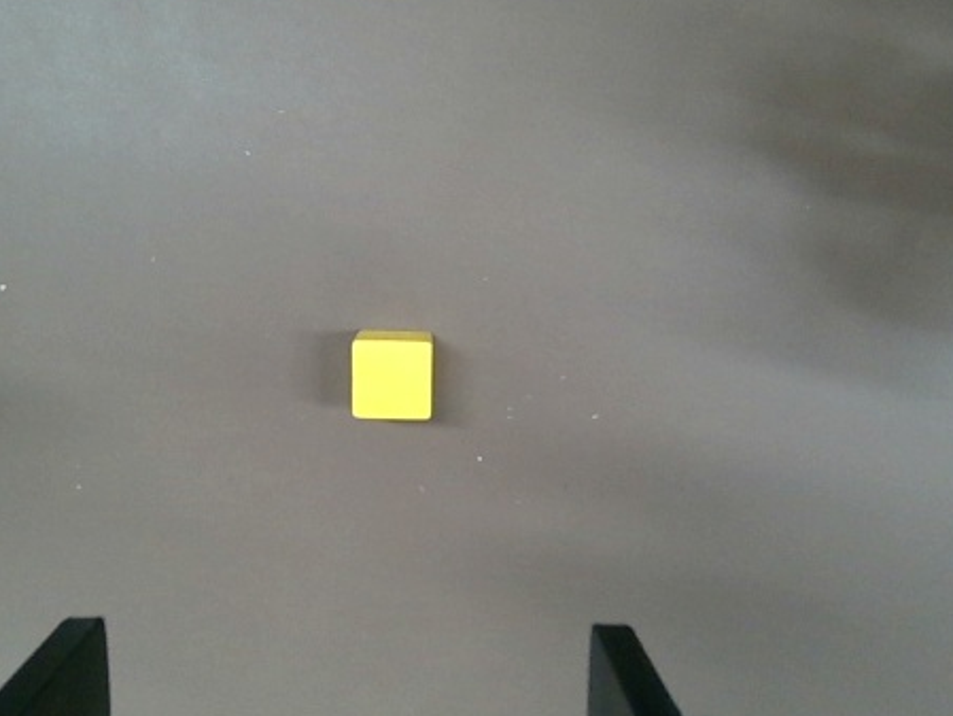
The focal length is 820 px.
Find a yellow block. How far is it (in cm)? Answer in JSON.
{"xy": [393, 362], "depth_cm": 52.0}
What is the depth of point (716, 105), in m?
0.528
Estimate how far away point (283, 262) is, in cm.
55.0
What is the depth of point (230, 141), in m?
0.538
